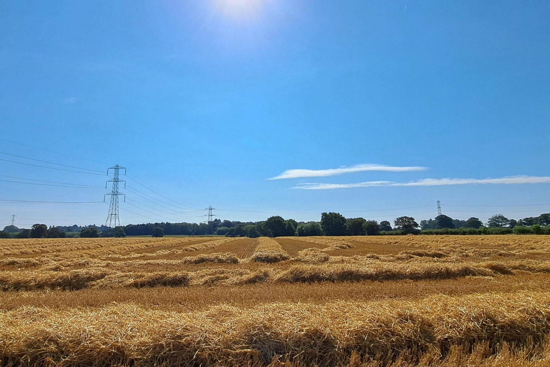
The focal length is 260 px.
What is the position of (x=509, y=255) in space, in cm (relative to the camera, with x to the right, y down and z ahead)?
(1840, 564, 2083)

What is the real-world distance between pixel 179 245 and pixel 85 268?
27.7 meters

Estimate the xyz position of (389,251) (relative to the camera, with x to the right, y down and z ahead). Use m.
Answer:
(11.54, 6.84, 26.77)

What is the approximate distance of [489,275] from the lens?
480 inches

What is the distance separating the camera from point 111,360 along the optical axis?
4.21 metres

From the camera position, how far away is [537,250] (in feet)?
77.0

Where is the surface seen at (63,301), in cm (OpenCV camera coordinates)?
(-653, 364, 817)

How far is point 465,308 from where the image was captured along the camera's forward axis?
5344 mm

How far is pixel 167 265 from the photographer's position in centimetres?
1669

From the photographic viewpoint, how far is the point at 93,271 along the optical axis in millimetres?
12195

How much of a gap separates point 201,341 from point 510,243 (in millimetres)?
39459

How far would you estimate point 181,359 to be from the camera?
4.19m

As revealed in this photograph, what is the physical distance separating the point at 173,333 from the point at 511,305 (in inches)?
265

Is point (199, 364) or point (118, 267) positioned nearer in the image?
point (199, 364)

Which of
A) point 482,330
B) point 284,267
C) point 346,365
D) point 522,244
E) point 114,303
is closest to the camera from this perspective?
point 346,365

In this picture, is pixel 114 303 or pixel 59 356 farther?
pixel 114 303

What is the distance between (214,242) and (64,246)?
23269 mm

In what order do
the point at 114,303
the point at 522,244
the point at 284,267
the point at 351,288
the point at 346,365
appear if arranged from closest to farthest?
the point at 346,365 → the point at 114,303 → the point at 351,288 → the point at 284,267 → the point at 522,244

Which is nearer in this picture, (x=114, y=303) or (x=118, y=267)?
(x=114, y=303)

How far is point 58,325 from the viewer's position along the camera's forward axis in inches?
188

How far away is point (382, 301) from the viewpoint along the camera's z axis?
21.4 feet

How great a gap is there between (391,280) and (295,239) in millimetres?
59756

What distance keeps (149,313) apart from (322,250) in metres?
25.0
